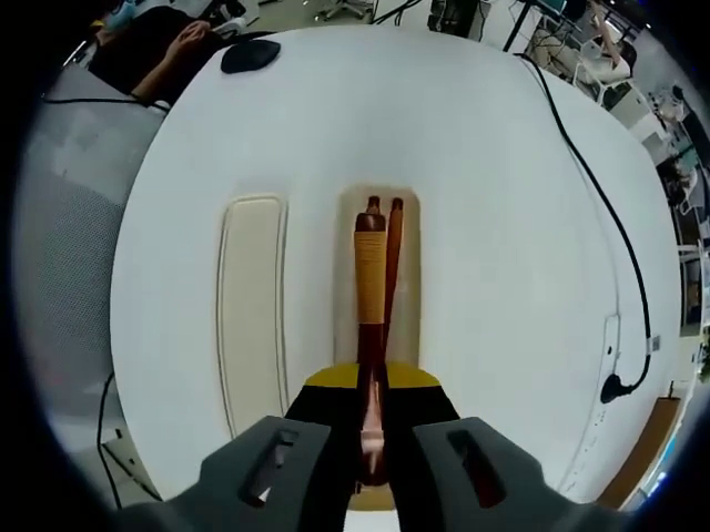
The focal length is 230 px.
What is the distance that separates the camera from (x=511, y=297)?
0.507 ft

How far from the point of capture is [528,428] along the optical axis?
13.0 cm

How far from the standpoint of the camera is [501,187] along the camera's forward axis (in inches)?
6.84

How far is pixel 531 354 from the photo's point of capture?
5.70 inches

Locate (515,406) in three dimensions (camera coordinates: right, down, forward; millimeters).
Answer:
(121, 121, 136)

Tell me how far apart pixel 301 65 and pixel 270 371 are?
0.327m

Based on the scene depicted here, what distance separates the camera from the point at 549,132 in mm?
195

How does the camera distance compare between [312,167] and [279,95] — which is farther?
[279,95]

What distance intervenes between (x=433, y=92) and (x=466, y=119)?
0.048m

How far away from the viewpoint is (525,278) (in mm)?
158

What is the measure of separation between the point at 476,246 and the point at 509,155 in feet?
0.360

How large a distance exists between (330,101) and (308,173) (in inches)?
3.55

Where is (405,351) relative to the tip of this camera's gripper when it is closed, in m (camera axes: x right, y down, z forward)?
(0.014, 0.006, 0.018)

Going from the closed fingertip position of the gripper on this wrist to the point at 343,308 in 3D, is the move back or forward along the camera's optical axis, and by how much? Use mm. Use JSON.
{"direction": "forward", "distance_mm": 23}

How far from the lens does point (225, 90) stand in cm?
20.4

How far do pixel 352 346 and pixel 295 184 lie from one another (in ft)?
0.416

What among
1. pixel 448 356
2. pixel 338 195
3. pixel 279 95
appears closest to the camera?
pixel 448 356

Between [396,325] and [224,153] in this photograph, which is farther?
[224,153]

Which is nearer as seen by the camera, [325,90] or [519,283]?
[519,283]

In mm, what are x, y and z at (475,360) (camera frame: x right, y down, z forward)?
(78, 73, 145)

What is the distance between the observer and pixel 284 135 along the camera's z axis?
182 mm

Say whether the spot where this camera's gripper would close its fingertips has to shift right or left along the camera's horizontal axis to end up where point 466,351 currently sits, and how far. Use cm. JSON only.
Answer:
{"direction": "right", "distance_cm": 5.9}

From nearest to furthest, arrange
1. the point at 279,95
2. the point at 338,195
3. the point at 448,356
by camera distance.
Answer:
the point at 448,356 < the point at 338,195 < the point at 279,95

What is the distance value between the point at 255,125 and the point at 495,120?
248mm

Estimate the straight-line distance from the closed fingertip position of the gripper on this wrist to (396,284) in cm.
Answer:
4.7

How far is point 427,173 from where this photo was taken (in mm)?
174

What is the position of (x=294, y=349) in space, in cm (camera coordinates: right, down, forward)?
(-4.9, 6.2, 14.6)
